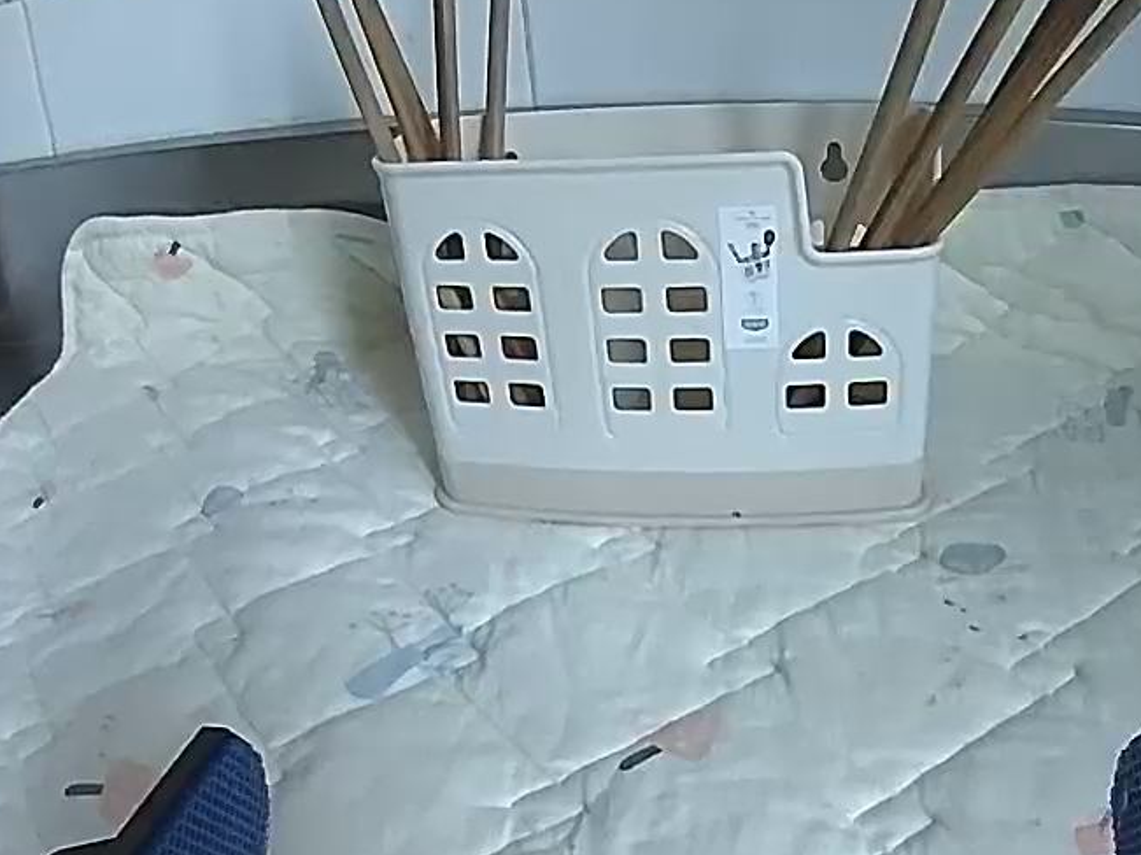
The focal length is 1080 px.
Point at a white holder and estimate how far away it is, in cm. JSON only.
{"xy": [631, 342], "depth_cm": 37.3}
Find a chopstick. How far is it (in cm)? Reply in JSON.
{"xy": [875, 167], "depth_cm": 35.6}
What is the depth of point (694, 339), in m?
0.37
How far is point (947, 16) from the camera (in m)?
0.47
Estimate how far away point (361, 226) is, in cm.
53.9
